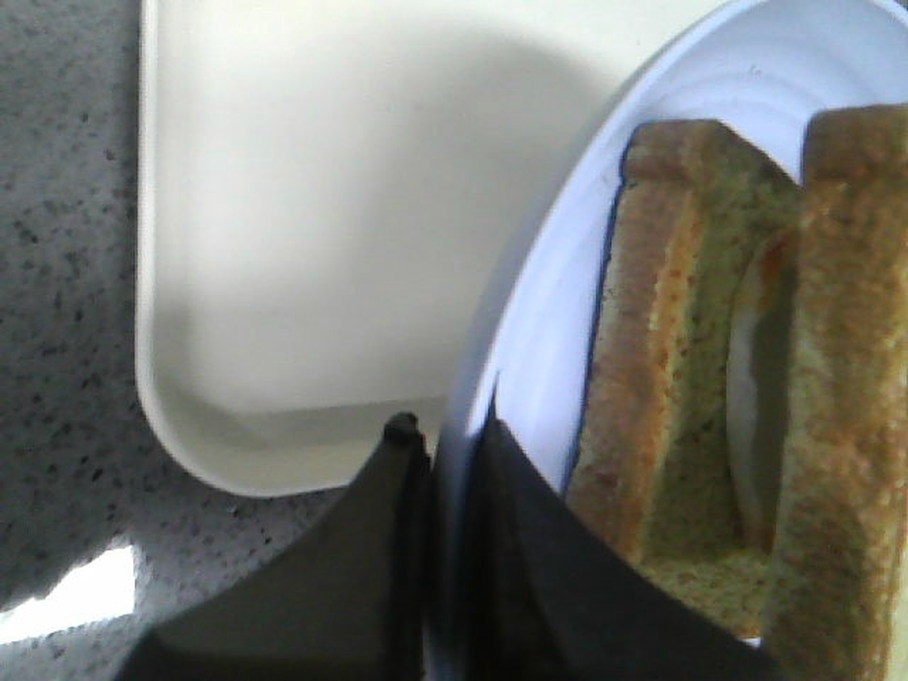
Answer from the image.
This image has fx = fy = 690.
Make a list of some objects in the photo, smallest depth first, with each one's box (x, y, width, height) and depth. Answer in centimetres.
- toasted bread slice: [763, 106, 145, 575], 12.1 cm
- toasted bread slice: [569, 121, 230, 515], 15.0 cm

